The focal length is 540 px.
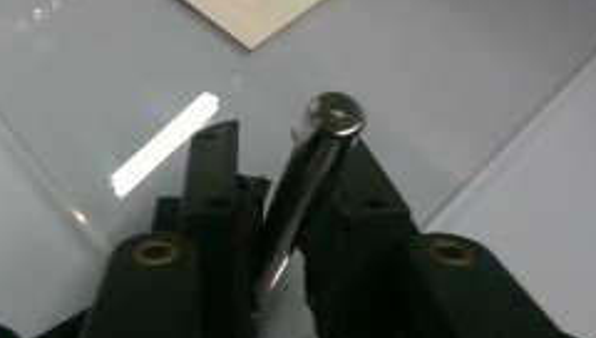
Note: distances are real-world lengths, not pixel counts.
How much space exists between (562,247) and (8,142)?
0.139m

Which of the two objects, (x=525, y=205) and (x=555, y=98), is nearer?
(x=525, y=205)

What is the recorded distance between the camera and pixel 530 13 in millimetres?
195

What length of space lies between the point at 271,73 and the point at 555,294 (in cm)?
9.0

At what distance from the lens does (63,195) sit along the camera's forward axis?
120 millimetres

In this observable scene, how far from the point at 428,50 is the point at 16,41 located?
0.406 feet

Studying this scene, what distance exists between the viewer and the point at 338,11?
0.580 ft

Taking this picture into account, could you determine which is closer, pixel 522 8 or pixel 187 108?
pixel 187 108

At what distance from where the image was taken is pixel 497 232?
0.142 meters

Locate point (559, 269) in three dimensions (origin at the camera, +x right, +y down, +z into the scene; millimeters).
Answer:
(62, 24, 140)

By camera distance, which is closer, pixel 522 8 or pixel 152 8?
pixel 152 8

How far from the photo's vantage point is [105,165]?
0.418 ft

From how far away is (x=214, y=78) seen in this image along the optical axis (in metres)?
0.151

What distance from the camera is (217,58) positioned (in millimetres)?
155

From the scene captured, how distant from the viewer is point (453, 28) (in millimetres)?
184

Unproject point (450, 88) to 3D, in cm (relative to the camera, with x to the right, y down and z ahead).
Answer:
(4.4, -2.4, 16.8)

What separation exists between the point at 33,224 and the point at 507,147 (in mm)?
126
